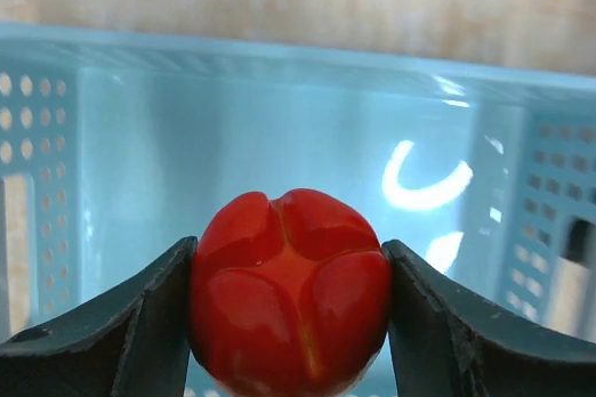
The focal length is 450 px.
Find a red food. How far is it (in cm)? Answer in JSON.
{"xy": [290, 282], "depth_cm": 11.2}
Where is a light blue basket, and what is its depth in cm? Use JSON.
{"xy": [133, 134], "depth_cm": 25.8}
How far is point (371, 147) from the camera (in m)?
0.266
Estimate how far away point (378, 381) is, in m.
0.294
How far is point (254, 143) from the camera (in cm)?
26.2
